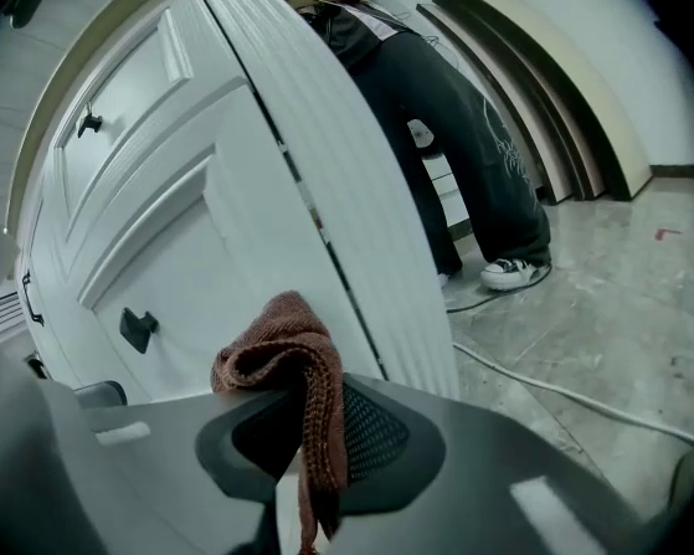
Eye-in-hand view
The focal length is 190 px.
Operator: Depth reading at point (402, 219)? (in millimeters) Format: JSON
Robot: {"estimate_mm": 95}
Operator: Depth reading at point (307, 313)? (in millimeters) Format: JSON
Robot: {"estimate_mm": 105}
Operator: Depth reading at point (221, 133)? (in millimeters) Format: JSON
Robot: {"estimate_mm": 76}
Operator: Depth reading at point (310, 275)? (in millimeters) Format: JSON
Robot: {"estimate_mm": 98}
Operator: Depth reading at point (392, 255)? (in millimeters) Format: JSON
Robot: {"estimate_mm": 98}
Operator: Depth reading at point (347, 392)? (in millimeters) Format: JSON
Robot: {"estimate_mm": 90}
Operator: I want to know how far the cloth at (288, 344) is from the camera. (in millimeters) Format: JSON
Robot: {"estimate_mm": 85}
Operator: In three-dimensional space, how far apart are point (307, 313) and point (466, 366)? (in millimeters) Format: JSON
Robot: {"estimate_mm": 376}
